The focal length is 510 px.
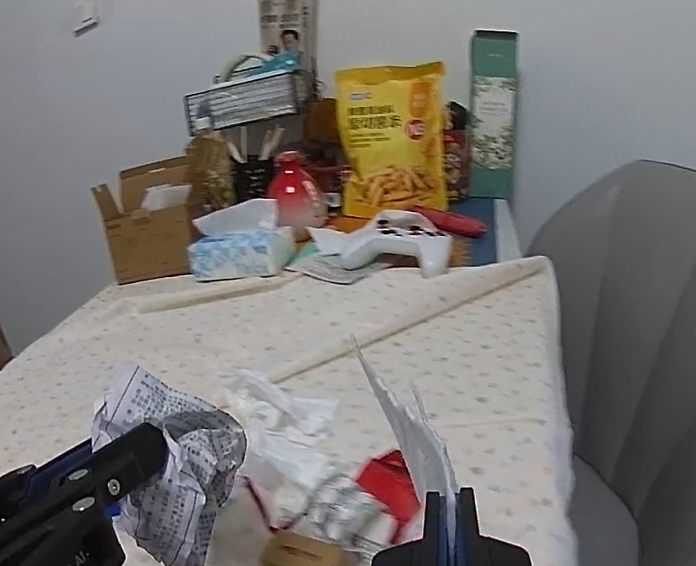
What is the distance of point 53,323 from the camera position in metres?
1.63

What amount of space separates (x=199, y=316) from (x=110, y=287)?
286mm

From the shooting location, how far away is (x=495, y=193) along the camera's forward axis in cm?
103.0

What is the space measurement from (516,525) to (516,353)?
0.22m

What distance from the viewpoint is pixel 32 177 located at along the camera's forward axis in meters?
1.41

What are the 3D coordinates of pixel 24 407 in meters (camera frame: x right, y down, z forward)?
(-0.398, 0.125, 0.509)

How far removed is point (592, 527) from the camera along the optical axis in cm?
58.0

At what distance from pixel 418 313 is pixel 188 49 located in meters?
0.98

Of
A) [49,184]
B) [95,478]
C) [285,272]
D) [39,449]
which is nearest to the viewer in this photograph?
[95,478]

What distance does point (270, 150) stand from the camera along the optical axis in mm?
1017

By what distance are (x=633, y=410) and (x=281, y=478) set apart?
547 mm

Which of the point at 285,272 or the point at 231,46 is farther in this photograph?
the point at 231,46

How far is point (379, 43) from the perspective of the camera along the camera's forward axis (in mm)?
1036

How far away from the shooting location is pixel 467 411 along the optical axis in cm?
40.8

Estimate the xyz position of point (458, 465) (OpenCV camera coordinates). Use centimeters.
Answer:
(8.0, 13.4, 35.0)

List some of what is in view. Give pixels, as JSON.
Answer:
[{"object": "flat white sheet", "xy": [414, 439]}]

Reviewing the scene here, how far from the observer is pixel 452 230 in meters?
0.82
